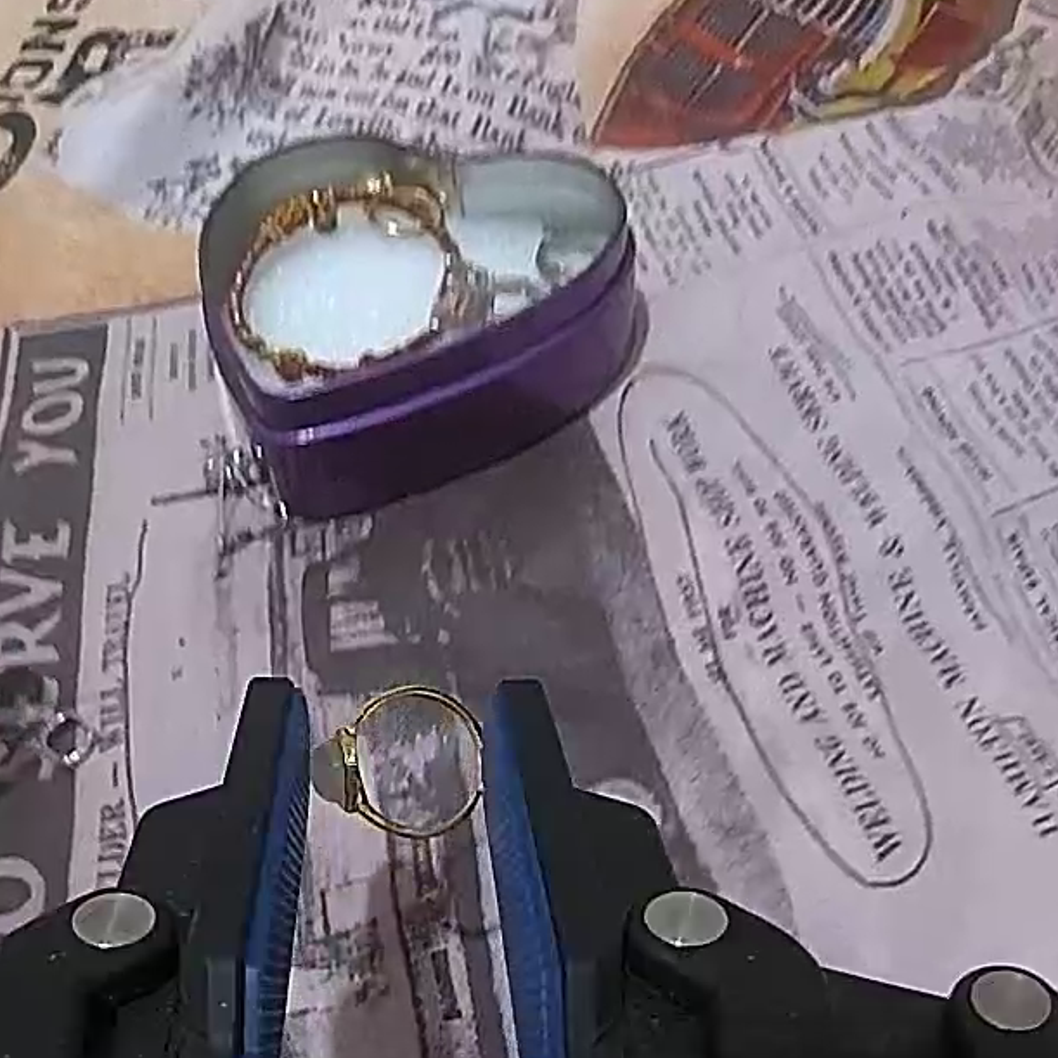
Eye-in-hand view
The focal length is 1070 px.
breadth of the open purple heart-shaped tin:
9 cm.
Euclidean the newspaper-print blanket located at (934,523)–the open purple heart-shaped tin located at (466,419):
10 cm.
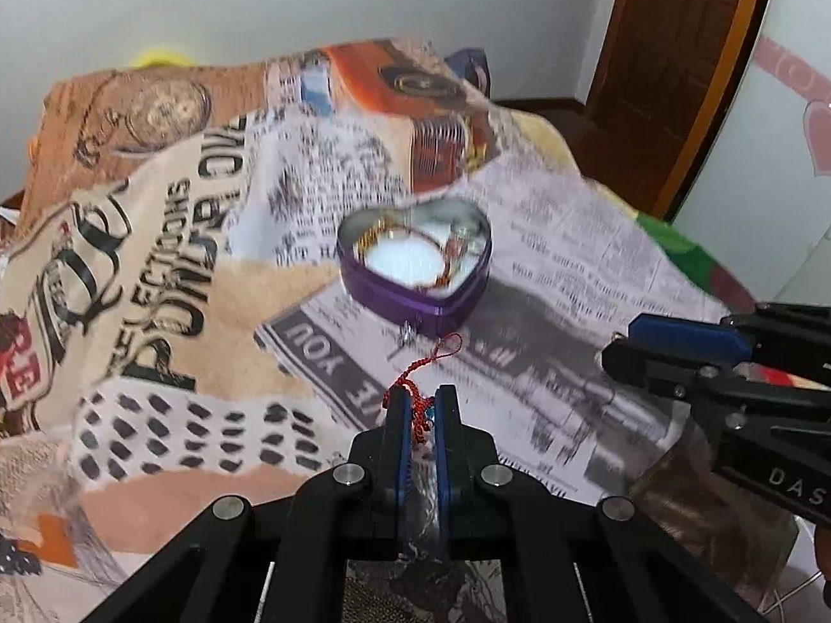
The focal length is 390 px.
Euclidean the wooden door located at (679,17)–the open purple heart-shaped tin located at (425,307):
196 cm.
